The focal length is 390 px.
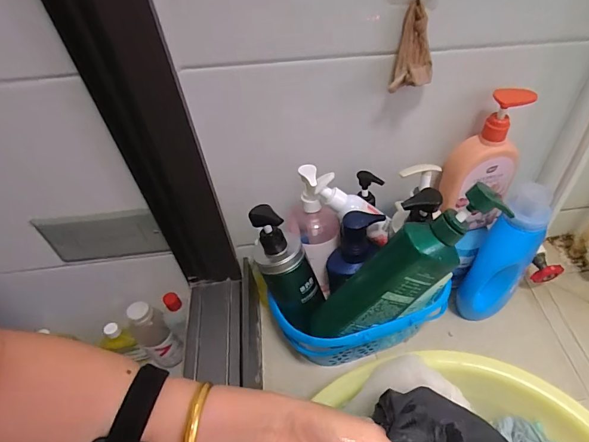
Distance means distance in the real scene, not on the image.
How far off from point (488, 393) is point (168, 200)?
1.583 feet

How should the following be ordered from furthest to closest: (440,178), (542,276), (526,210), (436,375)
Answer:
1. (542,276)
2. (440,178)
3. (526,210)
4. (436,375)

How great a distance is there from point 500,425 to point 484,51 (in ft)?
1.434

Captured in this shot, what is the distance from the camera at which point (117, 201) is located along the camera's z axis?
57.9 centimetres

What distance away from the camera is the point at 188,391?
0.973 feet

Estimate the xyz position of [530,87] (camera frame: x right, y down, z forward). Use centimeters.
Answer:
(30.1, -16.8, 48.7)

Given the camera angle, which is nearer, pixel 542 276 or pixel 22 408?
pixel 22 408

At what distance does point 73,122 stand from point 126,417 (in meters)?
0.352

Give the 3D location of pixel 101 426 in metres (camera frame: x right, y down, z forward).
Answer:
(-0.130, 0.141, 0.273)

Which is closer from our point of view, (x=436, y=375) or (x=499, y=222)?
(x=436, y=375)

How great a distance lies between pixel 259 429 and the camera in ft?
0.921

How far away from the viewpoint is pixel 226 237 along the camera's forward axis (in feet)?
2.082

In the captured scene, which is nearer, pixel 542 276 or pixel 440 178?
pixel 440 178

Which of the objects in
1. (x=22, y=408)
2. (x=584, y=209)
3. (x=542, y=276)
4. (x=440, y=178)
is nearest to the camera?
(x=22, y=408)

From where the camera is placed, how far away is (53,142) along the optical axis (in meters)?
0.513

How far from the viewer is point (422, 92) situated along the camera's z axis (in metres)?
0.514

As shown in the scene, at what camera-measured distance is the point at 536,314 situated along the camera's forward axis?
62.2cm

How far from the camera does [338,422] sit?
27.6 cm

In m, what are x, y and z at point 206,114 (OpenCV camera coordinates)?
(-0.107, -0.131, 0.529)

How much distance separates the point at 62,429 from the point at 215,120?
38.2cm

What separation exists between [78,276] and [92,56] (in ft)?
1.316

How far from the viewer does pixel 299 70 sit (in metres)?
0.481

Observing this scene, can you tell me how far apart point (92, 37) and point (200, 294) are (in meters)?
0.426
